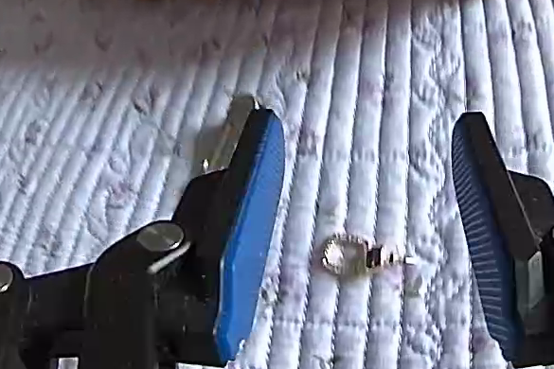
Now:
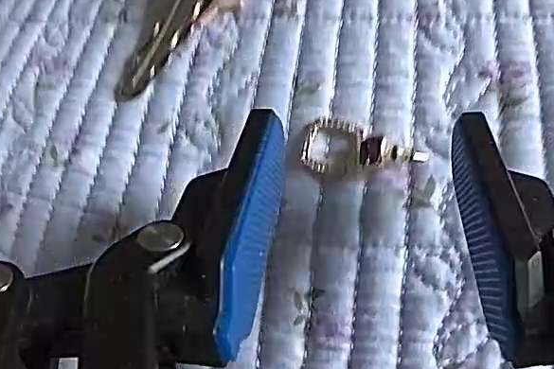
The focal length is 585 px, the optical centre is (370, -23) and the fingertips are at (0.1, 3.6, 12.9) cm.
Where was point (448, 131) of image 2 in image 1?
[431, 241]
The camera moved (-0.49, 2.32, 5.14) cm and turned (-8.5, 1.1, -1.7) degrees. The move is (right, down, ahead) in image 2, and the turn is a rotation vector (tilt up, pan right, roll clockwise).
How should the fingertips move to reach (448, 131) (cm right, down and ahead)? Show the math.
Same point in image 1: (431, 241)
Lens distortion: large, but it has little effect on this depth
Without the rotation = (431, 241) rotated by (8.5, -1.1, 1.7) degrees = (411, 143)
Parallax in x = 411 - 448 = -37 px
Pixels from centre = 411 - 370 = 41 px
Depth = (focal length × move right - pixels from centre × move ahead) / parallax = (585 × (-0.49) - 41 × 5.14) / (-37) = (-286.65 - 210.74) / (-37) = -497.39 / (-37) = 13.4 cm
Right of the camera = (x - centre x) × depth / focal length = (448 - 370) × 13.4 / 585 = 1.8 cm
Down from the camera = (y - centre y) × depth / focal length = (131 - (-23)) × 13.4 / 585 = 3.5 cm
From the fingertips = (right, down, depth) - fingertips = (1.8, 3.5, 13.4) - (0.1, 3.6, 12.9) = (1.7, -0.1, 0.5) cm
Would closing now pinch that exact spot? maybe
